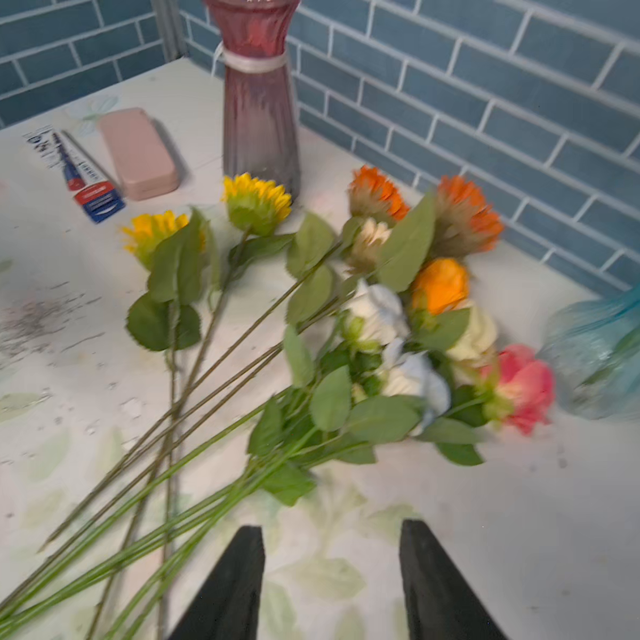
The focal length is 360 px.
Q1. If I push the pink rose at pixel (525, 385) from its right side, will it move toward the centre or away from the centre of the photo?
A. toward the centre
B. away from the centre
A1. A. toward the centre

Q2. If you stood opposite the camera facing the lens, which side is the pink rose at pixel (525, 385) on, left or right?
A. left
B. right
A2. A. left

